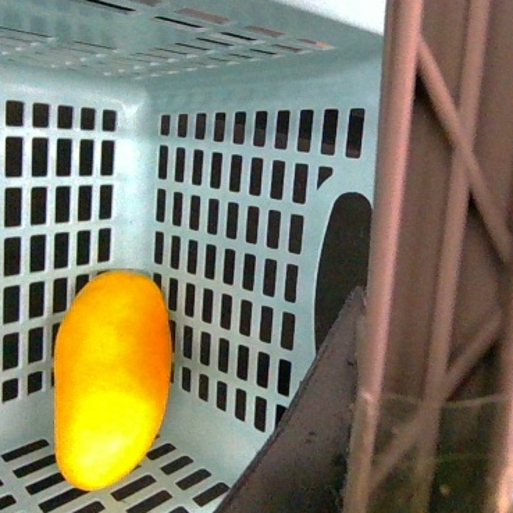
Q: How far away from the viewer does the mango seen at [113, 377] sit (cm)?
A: It's roughly 28.9 centimeters from the lens.
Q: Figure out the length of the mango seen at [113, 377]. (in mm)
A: It's 114 millimeters long.
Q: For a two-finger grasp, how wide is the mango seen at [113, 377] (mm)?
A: Close to 59 millimeters.
